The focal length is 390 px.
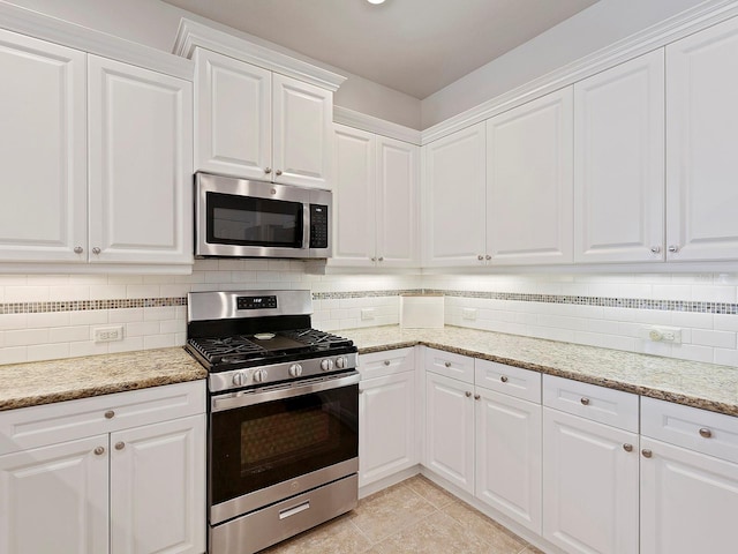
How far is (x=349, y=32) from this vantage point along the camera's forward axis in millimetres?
2455

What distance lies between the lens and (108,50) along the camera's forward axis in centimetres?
174

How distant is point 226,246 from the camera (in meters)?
2.02

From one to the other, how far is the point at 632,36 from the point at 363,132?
151 centimetres

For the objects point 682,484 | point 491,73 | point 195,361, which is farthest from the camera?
point 491,73

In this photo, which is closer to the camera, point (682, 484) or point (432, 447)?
point (682, 484)

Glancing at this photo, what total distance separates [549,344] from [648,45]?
156 centimetres

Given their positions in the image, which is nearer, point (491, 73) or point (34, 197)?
point (34, 197)

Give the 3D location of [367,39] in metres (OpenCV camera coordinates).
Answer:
(-0.01, -1.54, 2.53)

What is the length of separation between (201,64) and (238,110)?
0.26 metres

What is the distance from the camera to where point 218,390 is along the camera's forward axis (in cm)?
171

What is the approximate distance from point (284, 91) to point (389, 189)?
94cm

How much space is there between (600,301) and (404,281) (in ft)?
4.78

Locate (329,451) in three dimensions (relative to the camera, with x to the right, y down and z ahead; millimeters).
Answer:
(-212, 931, 2072)

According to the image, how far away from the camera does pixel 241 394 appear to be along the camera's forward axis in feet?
5.76

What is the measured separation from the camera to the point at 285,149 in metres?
2.19

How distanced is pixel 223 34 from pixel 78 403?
1792 mm

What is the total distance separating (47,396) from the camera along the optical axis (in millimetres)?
1402

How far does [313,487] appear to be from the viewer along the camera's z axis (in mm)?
2012

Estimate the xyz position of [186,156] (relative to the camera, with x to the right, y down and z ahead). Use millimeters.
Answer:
(-909, -599, 1935)

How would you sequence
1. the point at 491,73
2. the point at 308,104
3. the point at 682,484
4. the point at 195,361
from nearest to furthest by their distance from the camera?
the point at 682,484, the point at 195,361, the point at 308,104, the point at 491,73

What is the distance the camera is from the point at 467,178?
257cm

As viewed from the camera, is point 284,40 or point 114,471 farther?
point 284,40
